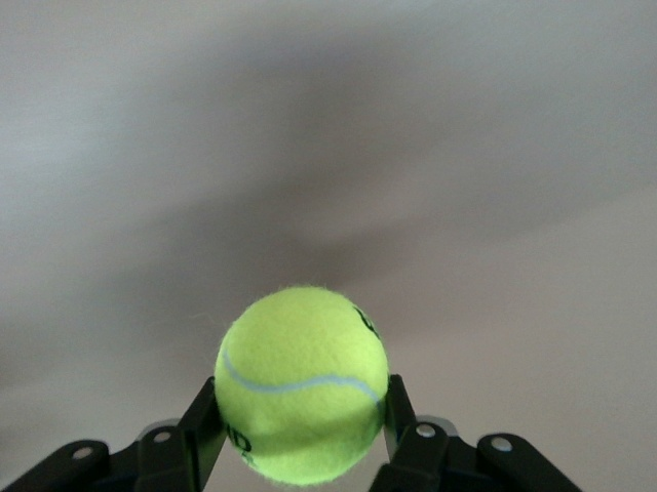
[request] Please report the distance between the lens and the yellow-green tennis ball located at <303, 397>. Answer in a sentence.
[reply] I'd estimate 4.7 in.
[request] Please report the distance between the lens and the surface at <339, 327>. Answer in a sentence.
[reply] I'd estimate 5.1 in.
[request] Please report the distance between the lens and the surface at <290, 169>. Answer in a sentence.
[reply] I'd estimate 9.5 in.
[request] Please report the distance between the lens and the surface at <482, 103>. Answer in a sentence.
[reply] I'd estimate 8.4 in.
